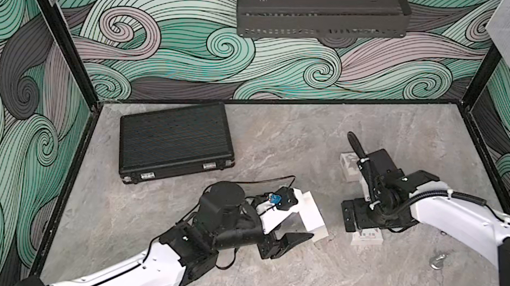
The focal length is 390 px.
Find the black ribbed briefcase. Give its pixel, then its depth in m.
(165, 143), 1.048 m
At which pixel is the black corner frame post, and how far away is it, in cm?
(59, 25), 104.3 cm
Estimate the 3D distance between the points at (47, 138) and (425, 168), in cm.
101.8
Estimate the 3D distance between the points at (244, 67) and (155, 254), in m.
0.732
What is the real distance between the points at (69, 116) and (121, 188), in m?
0.300
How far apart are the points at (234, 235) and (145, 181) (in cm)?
45.9
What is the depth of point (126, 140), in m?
1.063
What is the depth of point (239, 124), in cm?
119.0
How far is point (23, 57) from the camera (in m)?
0.931
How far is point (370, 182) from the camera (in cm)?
73.0
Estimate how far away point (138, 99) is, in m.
1.265
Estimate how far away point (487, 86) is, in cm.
118.3
